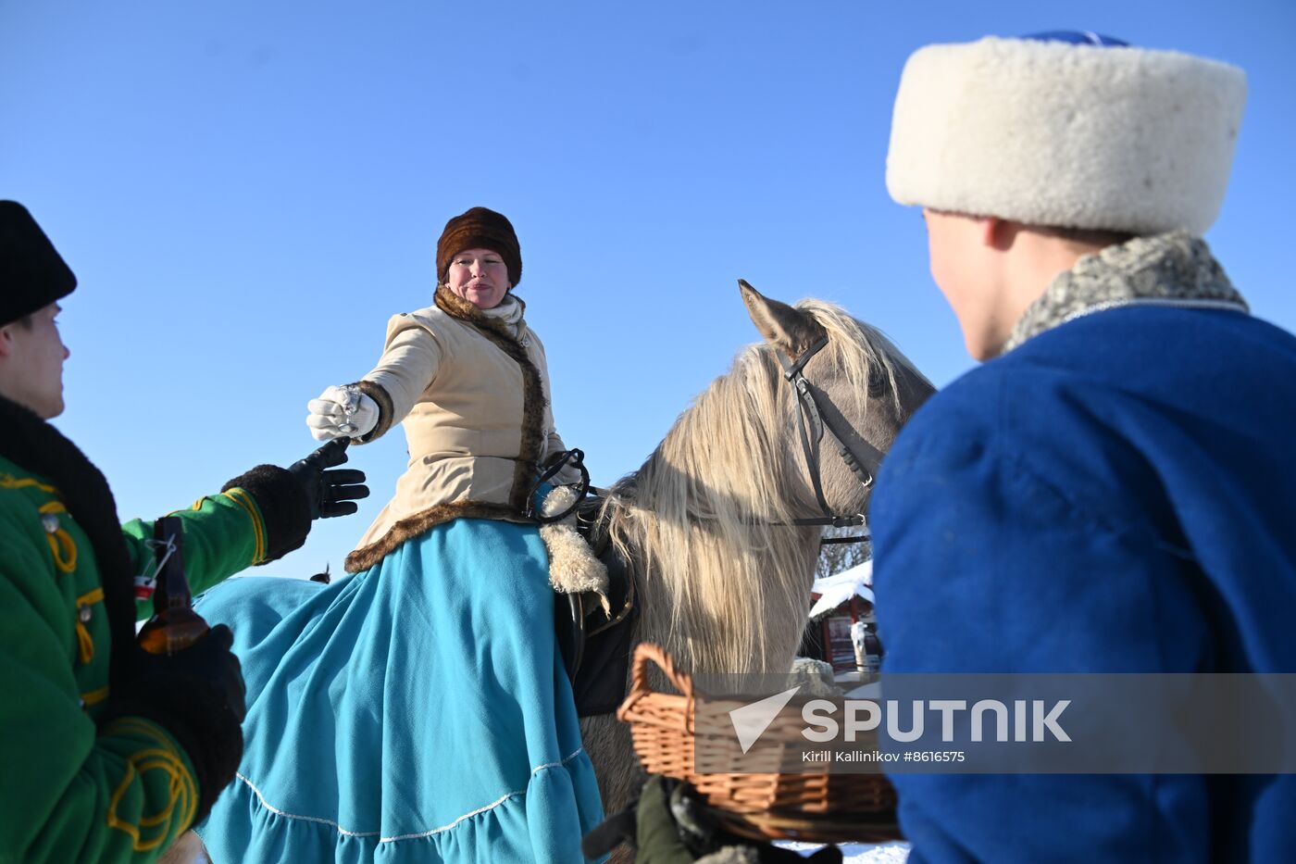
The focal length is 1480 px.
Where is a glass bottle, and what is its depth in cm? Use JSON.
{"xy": [171, 595], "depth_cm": 153.3}
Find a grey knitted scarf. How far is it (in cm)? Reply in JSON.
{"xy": [1133, 283], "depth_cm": 101.1}
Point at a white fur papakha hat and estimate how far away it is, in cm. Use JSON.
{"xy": [1065, 132], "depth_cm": 102.7}
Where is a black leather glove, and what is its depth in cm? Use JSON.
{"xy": [191, 705], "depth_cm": 135.7}
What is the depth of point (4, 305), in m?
1.360
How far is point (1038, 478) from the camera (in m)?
0.942
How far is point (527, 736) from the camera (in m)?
2.076
